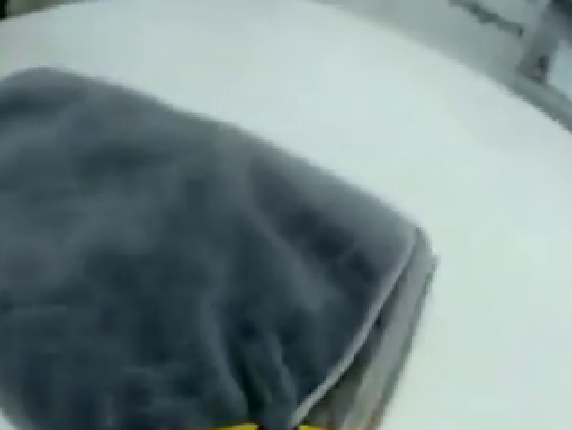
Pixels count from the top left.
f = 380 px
Operator: Where along the depth axis is the spot at pixel (x=94, y=134), counting from the camera (cm)?
Robot: 19.3
Operator: camera to the spot at pixel (x=482, y=277) distance pls
In cm, please.
Robot: 22.5
Operator: Need to know the nearer one: the spot at pixel (x=121, y=369) or the spot at pixel (x=240, y=157).
Robot: spot at pixel (x=121, y=369)
Operator: 500 cm — is the spot at pixel (x=330, y=0) closer than that to the camera? True or false?
Robot: true
